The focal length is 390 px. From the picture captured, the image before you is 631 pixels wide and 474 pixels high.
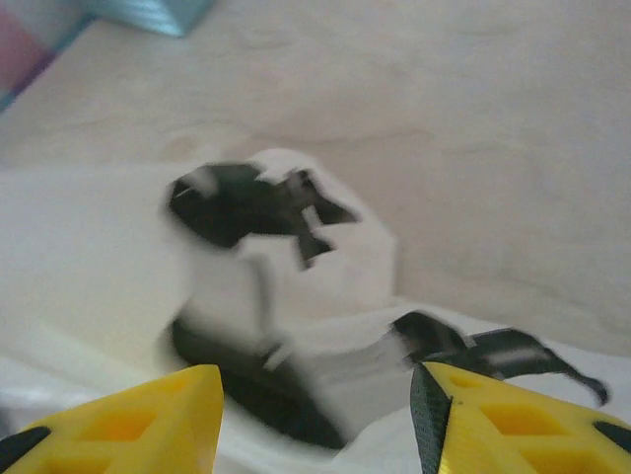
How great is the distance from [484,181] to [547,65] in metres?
0.127

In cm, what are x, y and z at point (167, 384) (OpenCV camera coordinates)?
(-3.0, 3.0, 8.0)

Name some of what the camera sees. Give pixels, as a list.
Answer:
- blue basket [149,13]

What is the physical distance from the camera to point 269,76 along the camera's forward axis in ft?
1.388

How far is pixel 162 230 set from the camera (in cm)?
38.3

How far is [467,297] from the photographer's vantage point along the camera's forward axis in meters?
0.284

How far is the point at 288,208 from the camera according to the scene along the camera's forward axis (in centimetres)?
31.2

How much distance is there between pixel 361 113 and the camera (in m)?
0.372

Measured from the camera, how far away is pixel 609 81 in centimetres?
31.7

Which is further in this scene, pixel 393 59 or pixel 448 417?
pixel 393 59

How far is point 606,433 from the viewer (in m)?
0.060

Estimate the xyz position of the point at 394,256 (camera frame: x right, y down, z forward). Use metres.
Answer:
(0.067, 0.014, 0.311)

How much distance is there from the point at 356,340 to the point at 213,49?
38.2cm

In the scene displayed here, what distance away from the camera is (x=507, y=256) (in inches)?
11.32

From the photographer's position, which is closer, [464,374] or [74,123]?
[464,374]

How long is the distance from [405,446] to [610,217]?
219mm

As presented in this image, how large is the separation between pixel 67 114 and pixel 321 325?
0.441 m

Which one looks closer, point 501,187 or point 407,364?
point 407,364
